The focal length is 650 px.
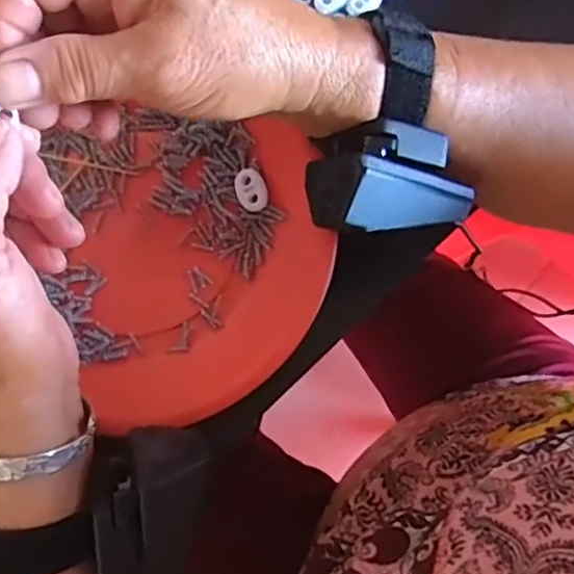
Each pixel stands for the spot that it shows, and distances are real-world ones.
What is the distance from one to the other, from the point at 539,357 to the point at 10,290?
0.511m

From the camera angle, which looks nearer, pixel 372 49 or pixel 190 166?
pixel 372 49

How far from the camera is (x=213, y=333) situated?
1.060 ft

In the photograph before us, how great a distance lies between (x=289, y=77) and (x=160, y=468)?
15.0 centimetres

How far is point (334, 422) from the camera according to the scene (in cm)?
109.0

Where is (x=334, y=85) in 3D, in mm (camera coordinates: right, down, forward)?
(18, -77, 247)

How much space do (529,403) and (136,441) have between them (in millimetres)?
216

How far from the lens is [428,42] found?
259mm

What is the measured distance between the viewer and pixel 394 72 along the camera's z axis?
251mm

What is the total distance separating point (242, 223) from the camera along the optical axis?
332mm

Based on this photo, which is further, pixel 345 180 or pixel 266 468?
pixel 266 468

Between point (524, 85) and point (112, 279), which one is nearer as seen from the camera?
point (524, 85)

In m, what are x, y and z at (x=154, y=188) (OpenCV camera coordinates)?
(-0.069, -0.051, 0.333)

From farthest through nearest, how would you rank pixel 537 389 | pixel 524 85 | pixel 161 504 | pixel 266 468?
pixel 266 468 → pixel 537 389 → pixel 524 85 → pixel 161 504

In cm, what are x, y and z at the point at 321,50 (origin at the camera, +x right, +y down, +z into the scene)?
(1.3, -8.8, 23.9)

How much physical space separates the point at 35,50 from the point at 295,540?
384mm

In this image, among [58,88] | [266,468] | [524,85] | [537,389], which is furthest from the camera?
[266,468]

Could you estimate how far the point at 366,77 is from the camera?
0.249 metres

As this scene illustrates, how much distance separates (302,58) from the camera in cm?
23.6

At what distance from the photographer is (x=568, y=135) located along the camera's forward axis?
0.926ft

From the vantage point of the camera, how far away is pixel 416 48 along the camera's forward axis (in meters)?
0.253

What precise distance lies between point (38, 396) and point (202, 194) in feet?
0.483

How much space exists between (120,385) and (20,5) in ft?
0.571
